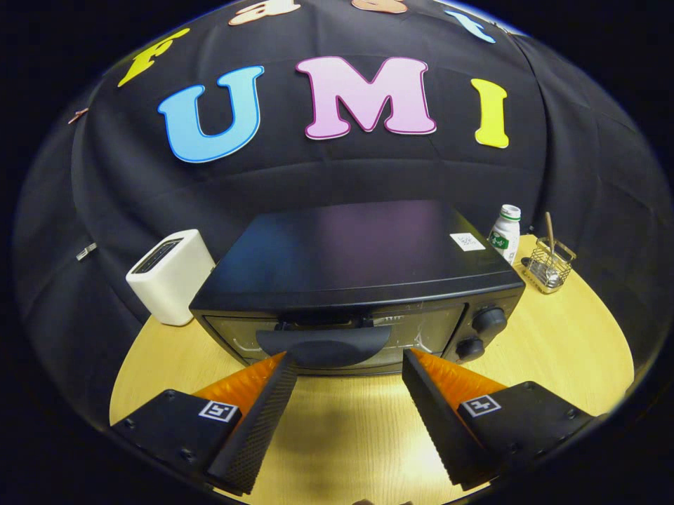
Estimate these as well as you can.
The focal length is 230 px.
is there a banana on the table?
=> no, there isn't one
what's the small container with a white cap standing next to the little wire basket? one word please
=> bottle
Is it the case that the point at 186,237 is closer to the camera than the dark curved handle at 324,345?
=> No
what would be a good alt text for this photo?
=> a robot gripper faces a black toaster oven on a wooden table, with colorful letters on a dark cloth behind it.
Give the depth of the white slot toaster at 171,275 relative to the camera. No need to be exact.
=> Maybe 384 millimeters.
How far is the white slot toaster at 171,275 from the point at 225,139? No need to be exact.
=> Somewhere around 467 millimeters.
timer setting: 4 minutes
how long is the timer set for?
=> the timer is set for 4 minutes.
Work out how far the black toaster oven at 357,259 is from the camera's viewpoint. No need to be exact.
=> Somewhere near 207 millimeters.
